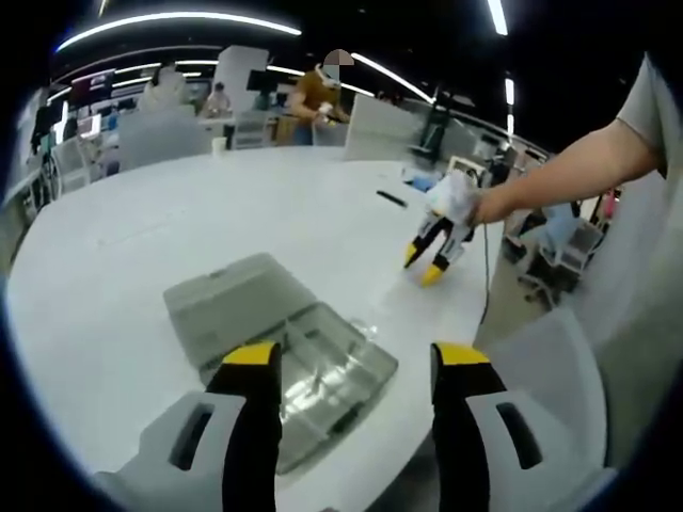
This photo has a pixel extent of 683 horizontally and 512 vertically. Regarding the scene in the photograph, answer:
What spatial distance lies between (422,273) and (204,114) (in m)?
3.435

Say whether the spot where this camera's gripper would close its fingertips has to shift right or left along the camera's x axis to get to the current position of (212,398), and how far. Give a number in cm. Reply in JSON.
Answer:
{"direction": "left", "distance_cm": 4.3}

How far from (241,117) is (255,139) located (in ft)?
1.252

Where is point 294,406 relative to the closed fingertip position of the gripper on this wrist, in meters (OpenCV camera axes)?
(-0.055, 0.109, 0.060)

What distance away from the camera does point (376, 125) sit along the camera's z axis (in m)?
1.172

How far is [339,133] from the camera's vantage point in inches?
57.46

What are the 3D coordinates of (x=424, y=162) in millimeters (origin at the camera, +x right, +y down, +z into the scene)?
(646, -764, 1832)

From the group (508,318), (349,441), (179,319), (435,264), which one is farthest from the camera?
(508,318)

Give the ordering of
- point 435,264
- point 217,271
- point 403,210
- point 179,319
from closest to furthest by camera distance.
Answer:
1. point 179,319
2. point 217,271
3. point 435,264
4. point 403,210

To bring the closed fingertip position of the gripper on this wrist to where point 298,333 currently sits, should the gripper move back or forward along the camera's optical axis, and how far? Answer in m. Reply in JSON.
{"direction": "forward", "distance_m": 0.086}

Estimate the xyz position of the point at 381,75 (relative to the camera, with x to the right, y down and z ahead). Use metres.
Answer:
(0.632, -3.597, 3.654)

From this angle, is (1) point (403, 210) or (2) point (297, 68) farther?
(2) point (297, 68)

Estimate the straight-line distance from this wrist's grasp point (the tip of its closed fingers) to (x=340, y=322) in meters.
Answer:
0.121

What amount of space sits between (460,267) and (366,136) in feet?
3.164

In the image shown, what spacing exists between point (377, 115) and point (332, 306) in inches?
46.78

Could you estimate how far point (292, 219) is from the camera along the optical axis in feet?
1.614

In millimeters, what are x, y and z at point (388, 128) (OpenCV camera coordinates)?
(241, -763, 1281)

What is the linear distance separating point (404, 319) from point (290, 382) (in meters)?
0.189

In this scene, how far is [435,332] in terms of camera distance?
310mm

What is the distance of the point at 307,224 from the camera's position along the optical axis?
48.6 cm

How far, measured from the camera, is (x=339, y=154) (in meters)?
1.280

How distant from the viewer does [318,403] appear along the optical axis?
0.194 metres

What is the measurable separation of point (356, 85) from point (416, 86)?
4.151ft

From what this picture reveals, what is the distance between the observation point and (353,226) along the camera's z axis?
52.6cm

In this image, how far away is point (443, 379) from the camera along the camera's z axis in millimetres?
72

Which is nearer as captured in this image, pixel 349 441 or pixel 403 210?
pixel 349 441
